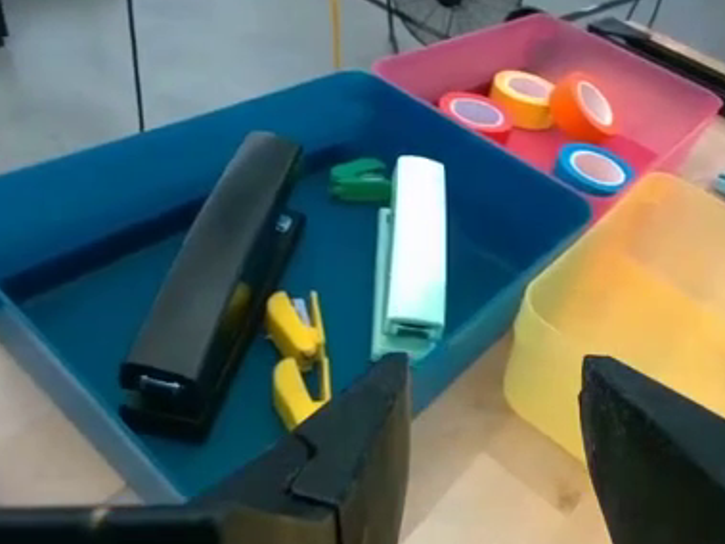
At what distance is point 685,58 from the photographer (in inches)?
27.33

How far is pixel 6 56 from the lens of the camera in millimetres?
2097

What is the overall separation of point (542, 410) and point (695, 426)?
22.4cm

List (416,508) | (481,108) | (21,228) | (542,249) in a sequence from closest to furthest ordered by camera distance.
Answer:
(416,508) < (21,228) < (542,249) < (481,108)

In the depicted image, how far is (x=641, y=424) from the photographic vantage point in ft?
0.253

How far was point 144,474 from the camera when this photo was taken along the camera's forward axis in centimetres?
20.8

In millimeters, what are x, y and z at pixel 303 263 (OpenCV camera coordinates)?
(-32, -5, 358)

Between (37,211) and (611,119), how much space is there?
42.4cm

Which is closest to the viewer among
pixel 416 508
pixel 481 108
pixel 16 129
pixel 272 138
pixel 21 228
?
pixel 416 508

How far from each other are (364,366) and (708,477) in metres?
0.252

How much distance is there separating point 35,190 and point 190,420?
0.121 metres

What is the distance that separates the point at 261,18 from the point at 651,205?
8.542ft

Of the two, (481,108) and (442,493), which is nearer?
(442,493)

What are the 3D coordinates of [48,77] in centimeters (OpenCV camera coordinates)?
(-97.4, -60.9, 204.6)

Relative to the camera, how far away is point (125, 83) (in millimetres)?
2088

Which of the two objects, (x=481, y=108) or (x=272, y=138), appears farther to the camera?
(x=481, y=108)

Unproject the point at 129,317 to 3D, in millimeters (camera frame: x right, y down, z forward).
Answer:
(-111, 22, 311)

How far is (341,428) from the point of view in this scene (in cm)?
7.8

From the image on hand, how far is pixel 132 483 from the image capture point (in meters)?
0.240

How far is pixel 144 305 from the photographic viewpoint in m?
0.318

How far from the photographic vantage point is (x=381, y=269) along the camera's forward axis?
35.2 centimetres

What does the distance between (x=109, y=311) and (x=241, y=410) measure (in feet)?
0.282

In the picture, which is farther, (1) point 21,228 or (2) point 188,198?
(2) point 188,198
